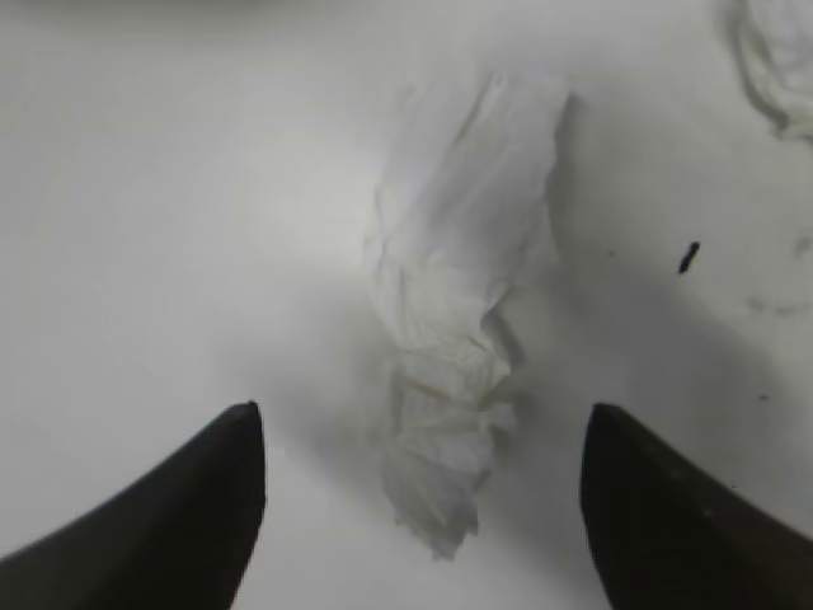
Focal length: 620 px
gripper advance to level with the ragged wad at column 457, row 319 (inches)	2.3
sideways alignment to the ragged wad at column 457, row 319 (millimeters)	12 to the right
